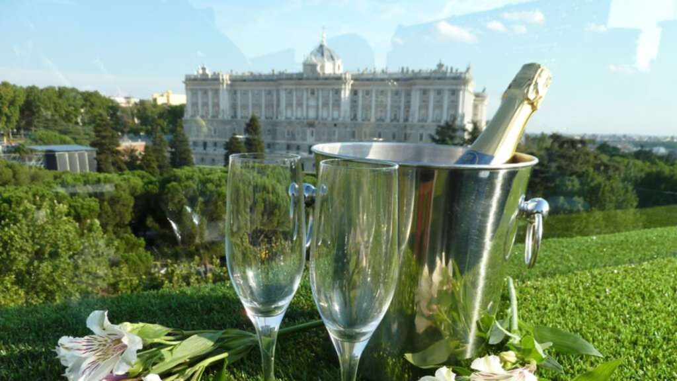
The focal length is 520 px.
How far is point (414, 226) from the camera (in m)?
0.430
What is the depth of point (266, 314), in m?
0.389
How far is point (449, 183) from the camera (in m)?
0.416
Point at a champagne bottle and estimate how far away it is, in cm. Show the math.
Location: (510, 117)
Edges: (479, 163), (544, 66)
Apparent span = √((544 - 479)² + (163 - 66)²) = 117 px
Physical span ≈ 12.4 cm
Distance = focal length × physical span / apparent span = 520 × 12.4 / 117 = 55.1 cm
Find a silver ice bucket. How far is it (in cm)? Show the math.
Location: (446, 250)
Edges: (416, 378), (467, 148)
Apparent span = √((467 - 416)² + (378 - 148)²) = 236 px
Physical span ≈ 20.0 cm
Distance = focal length × physical span / apparent span = 520 × 20.0 / 236 = 44.1 cm
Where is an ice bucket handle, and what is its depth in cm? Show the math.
Location: (533, 226)
Edges: (530, 268), (534, 198)
Apparent span = √((534 - 530)² + (268 - 198)²) = 70 px
Physical span ≈ 6.0 cm
Distance = focal length × physical span / apparent span = 520 × 6.0 / 70 = 44.6 cm
